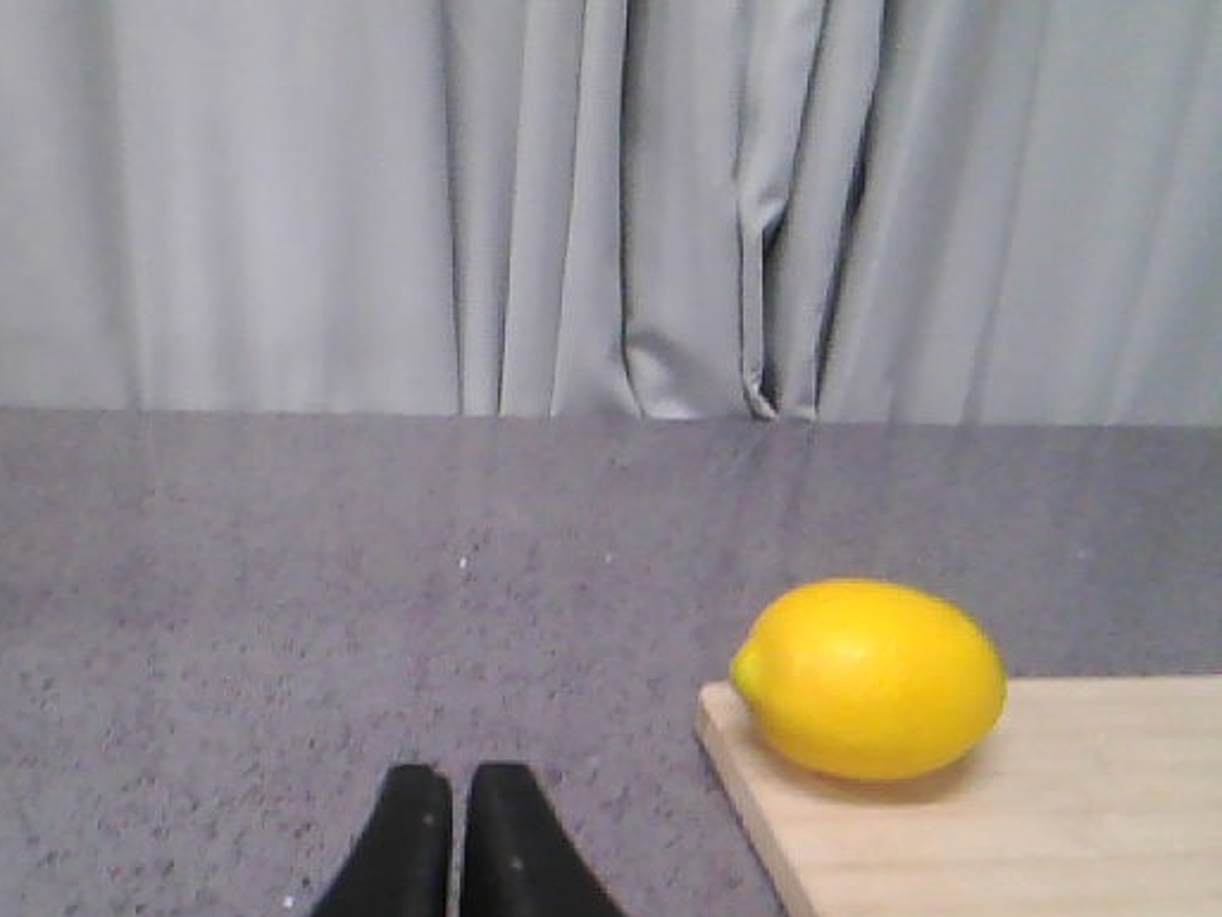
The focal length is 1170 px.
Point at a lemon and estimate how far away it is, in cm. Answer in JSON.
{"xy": [865, 680], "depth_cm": 36.0}
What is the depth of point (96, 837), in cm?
38.0
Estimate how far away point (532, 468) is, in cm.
67.1
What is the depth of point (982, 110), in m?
0.72
